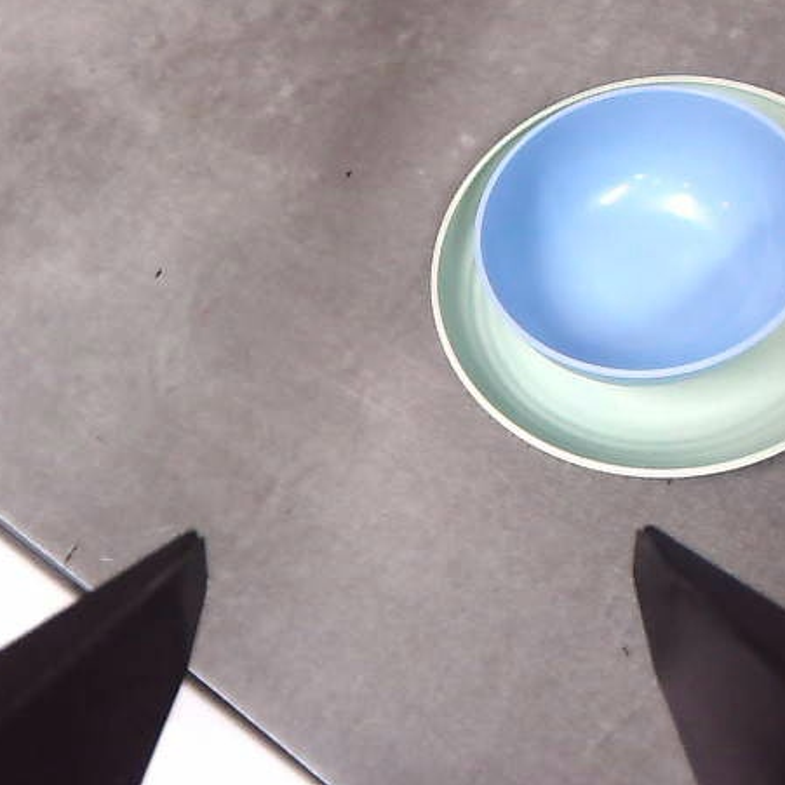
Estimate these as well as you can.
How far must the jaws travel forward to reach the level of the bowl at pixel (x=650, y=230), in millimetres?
274 millimetres
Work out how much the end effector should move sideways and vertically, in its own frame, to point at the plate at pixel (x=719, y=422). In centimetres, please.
right 12.7 centimetres, down 7.1 centimetres
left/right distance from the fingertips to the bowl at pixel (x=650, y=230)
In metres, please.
right 0.111 metres
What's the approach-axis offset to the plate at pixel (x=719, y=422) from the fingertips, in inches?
7.8 inches
